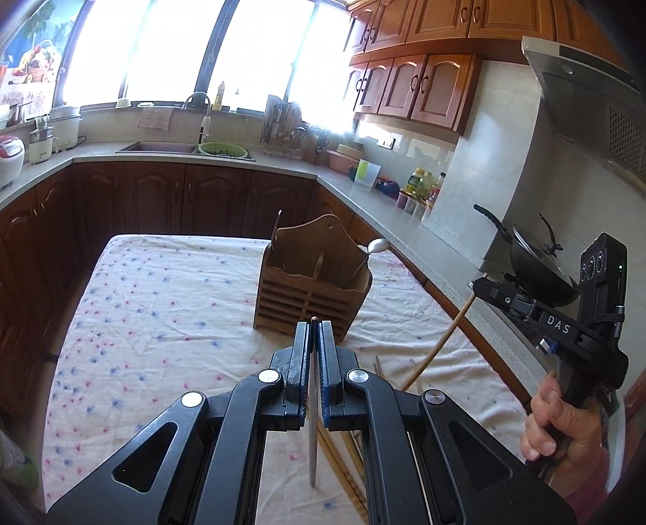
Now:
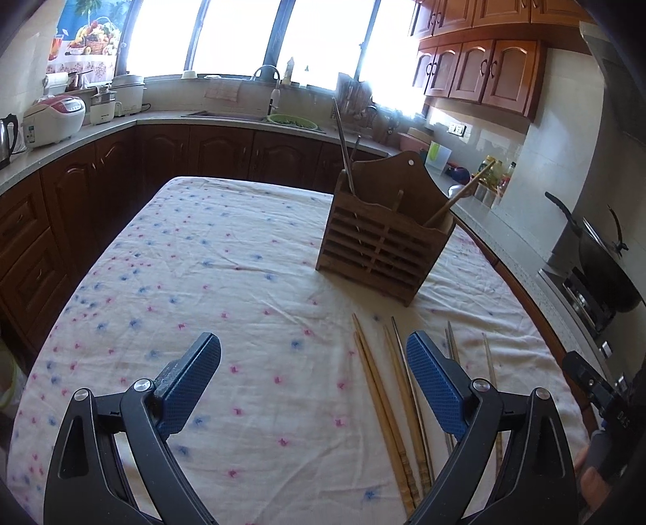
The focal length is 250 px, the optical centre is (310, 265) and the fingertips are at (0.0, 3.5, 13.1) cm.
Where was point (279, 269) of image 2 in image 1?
[222, 334]
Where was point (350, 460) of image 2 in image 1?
[306, 483]
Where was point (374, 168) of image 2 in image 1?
[296, 233]
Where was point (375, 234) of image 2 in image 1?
[300, 298]
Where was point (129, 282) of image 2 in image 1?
[100, 364]
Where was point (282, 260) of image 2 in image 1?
[222, 324]
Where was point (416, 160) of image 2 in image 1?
[335, 223]
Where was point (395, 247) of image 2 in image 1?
[319, 307]
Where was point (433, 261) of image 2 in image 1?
[354, 313]
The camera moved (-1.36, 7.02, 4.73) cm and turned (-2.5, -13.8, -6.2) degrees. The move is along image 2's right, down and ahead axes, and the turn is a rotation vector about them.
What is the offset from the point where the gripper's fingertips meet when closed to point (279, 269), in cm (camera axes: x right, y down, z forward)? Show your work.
In image 1: (222, 334)
Lens distortion: too large to triangulate
Depth by eye ~ 32.0 cm
Right of the camera = (x - centre x) * depth / focal length = (279 - 310) * 32.0 / 250 = -4.0 cm
Down from the camera = (y - centre y) * depth / focal length = (269 - 265) * 32.0 / 250 = 0.5 cm
From the fingertips = (right, down, depth) - fingertips = (-4.0, 0.5, 32.0) - (0.0, 3.5, 13.1) = (-4.0, -3.0, 18.9) cm
Between the fingers? no
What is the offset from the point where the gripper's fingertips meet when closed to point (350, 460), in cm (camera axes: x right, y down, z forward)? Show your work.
In image 1: (306, 483)
Lens distortion: too large to triangulate
Depth by eye ~ 15.2 cm
Right of the camera ~ 3.1 cm
Down from the camera ~ 15.5 cm
From the fingertips = (right, down, depth) - fingertips = (3.1, 15.5, 15.2) - (0.0, 3.5, 13.1) = (3.1, 12.0, 2.1) cm
Between the fingers? no
